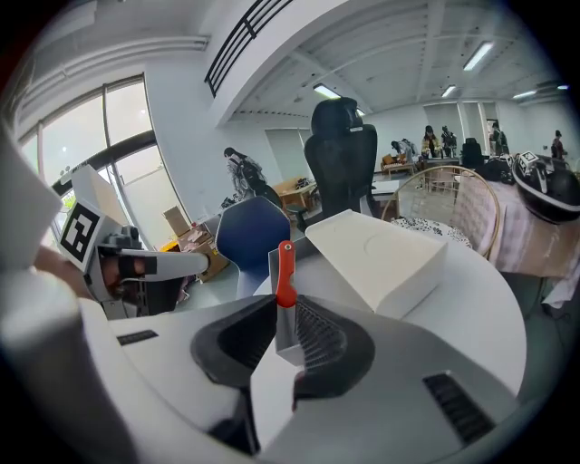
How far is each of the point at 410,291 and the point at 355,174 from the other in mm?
706

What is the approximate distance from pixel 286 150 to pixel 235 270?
3.459m

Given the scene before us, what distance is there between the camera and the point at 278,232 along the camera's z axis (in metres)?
0.804

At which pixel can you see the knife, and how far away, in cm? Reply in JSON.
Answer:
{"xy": [285, 269], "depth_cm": 11.6}

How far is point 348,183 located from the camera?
684 mm

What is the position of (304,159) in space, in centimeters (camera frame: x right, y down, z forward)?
(54.3, -230.4, 419.8)

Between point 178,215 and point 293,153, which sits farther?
point 293,153

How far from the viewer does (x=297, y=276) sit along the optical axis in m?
0.301

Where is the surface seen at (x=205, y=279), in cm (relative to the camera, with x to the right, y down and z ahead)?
(-118.9, 71.0, 172.5)

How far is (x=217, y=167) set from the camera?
7.869 feet

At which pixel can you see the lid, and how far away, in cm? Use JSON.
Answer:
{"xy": [380, 256], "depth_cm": 17.2}

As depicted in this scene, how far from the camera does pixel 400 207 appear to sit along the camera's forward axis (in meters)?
2.194

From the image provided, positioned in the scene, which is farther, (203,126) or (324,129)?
(203,126)

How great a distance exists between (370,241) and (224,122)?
3.281 metres

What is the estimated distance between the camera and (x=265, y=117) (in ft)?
9.634

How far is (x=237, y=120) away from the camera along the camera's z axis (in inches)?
98.91

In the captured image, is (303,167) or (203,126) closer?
(203,126)

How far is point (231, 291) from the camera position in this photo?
1451mm

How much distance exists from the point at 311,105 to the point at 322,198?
417.3cm
